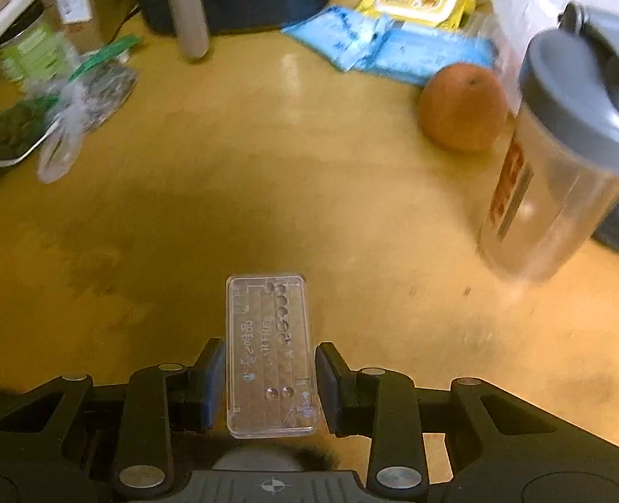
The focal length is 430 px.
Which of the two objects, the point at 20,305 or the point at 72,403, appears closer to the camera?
the point at 72,403

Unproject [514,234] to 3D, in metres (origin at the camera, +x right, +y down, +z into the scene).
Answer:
(0.136, -0.011, 0.268)

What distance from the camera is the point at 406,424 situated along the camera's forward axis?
2.93 inches

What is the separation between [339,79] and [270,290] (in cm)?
33.9

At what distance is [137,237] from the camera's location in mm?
359

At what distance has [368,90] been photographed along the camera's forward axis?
422 millimetres

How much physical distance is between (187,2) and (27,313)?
341 millimetres

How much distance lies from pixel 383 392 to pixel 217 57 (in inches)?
19.03

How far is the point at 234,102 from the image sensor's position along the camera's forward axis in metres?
0.43

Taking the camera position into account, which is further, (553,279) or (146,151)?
(146,151)

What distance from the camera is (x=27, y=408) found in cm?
7.0

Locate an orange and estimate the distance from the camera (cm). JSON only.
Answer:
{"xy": [462, 107], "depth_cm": 32.9}

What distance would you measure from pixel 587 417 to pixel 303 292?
0.801 ft

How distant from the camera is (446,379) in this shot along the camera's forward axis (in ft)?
0.92

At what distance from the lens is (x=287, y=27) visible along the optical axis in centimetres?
48.4

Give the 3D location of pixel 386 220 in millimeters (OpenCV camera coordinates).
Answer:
(61, -24, 345)

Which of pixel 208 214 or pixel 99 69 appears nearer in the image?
pixel 208 214

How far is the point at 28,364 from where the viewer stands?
307 mm

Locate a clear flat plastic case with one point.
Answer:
[270, 355]
